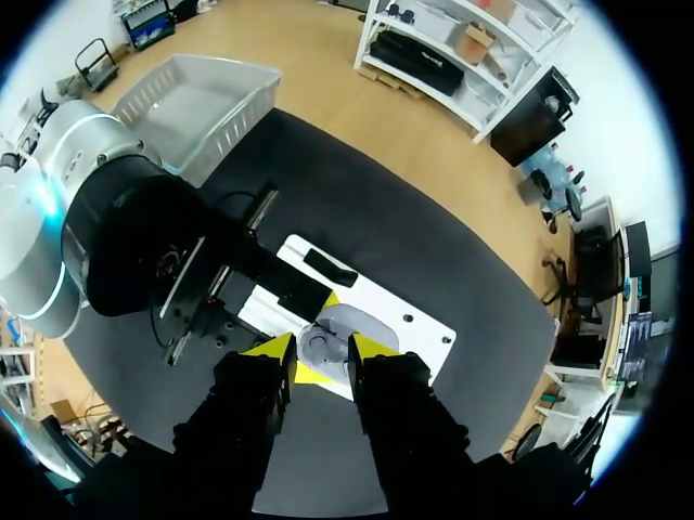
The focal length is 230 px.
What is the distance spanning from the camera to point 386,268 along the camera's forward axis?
1.059 feet

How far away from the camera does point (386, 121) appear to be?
1.32 m

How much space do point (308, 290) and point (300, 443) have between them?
290 millimetres

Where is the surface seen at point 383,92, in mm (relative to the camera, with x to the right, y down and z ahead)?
(387, -1206, 1387)

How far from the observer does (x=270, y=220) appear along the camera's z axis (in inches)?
12.33

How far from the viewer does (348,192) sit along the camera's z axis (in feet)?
1.11

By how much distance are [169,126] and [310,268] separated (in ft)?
1.37

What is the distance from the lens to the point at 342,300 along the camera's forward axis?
297 mm

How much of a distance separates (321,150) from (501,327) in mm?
460

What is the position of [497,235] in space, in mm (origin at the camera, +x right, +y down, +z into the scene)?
(1117, -118, 1259)

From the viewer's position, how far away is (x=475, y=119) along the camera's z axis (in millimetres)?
1287

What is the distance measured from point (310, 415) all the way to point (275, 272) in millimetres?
255

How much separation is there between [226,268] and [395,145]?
55.71 inches

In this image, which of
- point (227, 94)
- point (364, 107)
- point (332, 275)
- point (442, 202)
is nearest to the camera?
point (332, 275)

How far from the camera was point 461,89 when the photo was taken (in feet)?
3.90

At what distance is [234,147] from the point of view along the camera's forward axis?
0.33 metres

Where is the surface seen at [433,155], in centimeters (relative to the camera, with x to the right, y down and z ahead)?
(66.7, -64.3, 131.1)

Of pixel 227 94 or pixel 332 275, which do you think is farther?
pixel 227 94

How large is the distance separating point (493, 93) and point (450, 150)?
70.5cm

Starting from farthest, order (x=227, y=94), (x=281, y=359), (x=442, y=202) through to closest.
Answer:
1. (x=442, y=202)
2. (x=227, y=94)
3. (x=281, y=359)

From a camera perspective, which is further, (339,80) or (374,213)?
(339,80)

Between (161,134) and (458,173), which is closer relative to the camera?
(161,134)

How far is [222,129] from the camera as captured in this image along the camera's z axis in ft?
0.86
